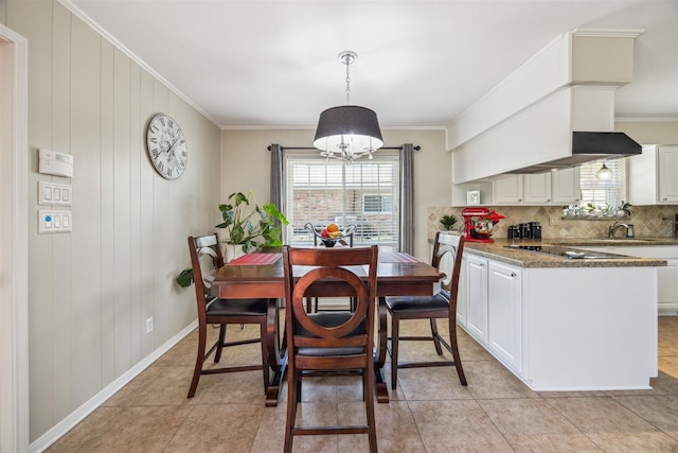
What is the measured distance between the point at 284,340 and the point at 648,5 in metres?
3.30

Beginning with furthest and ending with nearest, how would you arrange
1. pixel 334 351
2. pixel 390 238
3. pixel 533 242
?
pixel 390 238 → pixel 533 242 → pixel 334 351

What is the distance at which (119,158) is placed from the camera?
2.27 metres

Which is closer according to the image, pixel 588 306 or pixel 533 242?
pixel 588 306

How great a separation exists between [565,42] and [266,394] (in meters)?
3.18

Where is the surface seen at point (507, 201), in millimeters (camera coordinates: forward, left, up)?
(3809, -2077, 313)

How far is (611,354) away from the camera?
2.14m

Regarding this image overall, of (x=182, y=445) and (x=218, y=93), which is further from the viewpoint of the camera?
(x=218, y=93)

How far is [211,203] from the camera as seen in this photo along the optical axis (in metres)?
3.99

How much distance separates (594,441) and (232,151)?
14.8ft

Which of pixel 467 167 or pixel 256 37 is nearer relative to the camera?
pixel 256 37

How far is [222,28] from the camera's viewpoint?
2.11 meters

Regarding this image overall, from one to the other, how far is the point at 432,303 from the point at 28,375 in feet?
7.75

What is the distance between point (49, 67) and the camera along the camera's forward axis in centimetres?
170

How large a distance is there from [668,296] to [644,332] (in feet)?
7.45

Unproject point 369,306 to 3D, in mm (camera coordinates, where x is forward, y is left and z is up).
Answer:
(1535, -150, -394)

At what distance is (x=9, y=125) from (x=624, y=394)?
3.92 metres

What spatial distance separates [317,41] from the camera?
226cm

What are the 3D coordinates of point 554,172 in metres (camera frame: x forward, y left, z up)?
(3.79, -2.64, 0.66)

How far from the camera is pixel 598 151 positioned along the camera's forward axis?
2148mm

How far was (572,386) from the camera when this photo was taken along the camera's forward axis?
2.15 metres

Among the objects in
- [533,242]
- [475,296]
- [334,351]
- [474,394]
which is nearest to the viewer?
[334,351]

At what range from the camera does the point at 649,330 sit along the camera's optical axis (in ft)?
6.97
